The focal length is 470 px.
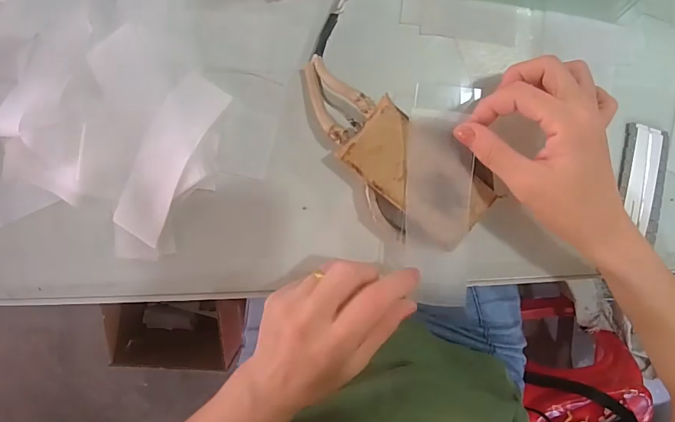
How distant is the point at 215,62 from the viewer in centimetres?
33.5

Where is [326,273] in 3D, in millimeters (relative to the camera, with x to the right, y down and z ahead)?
(-7, 37, 281)

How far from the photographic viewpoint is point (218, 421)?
1.029 feet

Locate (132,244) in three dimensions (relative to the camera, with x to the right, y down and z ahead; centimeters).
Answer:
(-16.6, 2.3, 35.4)

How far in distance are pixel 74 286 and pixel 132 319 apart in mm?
723

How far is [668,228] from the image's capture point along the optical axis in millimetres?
336

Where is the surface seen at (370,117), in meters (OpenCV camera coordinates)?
(0.021, -0.063, 0.309)

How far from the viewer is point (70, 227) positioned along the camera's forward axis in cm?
34.9

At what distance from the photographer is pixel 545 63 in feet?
0.888

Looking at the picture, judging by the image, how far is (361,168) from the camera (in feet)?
1.023

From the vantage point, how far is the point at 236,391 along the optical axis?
31.8cm

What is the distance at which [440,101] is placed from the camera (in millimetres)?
334

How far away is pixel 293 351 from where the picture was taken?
28.3cm
